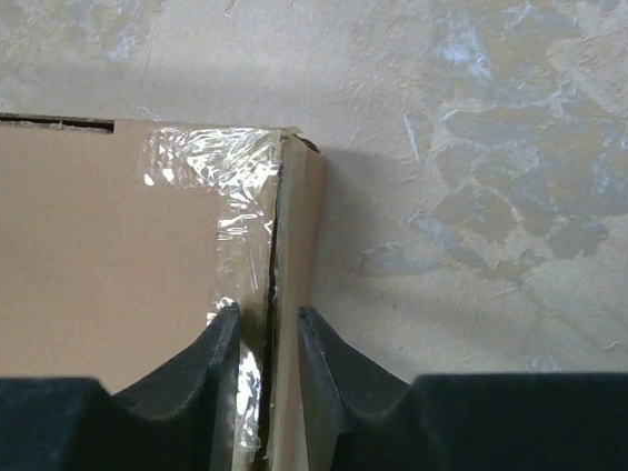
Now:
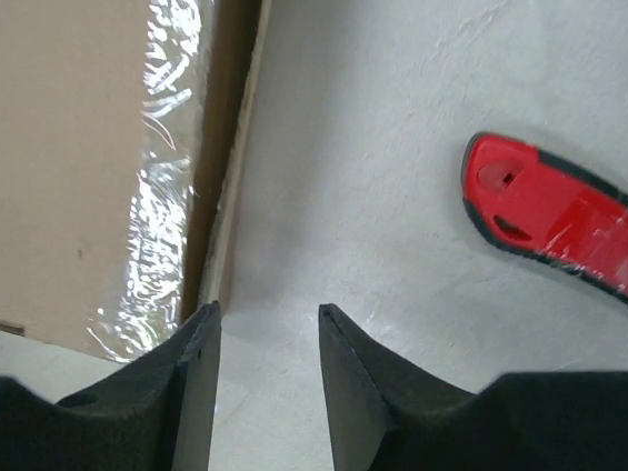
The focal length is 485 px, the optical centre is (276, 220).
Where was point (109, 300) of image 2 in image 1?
out of view
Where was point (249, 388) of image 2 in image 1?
out of view
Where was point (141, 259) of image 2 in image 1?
out of view
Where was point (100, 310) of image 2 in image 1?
out of view
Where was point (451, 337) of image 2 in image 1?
out of view
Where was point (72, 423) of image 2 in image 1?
on the gripper
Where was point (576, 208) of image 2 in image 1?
out of view
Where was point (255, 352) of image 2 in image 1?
out of view
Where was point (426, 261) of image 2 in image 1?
out of view
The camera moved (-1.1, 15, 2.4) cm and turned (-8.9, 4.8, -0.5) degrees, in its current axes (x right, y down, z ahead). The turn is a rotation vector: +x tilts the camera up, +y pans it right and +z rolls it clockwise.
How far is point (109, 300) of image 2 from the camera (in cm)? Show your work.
Match in image 1: out of view, so can't triangulate
Depth by eye ≈ 17.1 cm
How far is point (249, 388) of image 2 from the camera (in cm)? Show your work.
Match in image 1: out of view, so can't triangulate
Depth by eye ≈ 23.8 cm
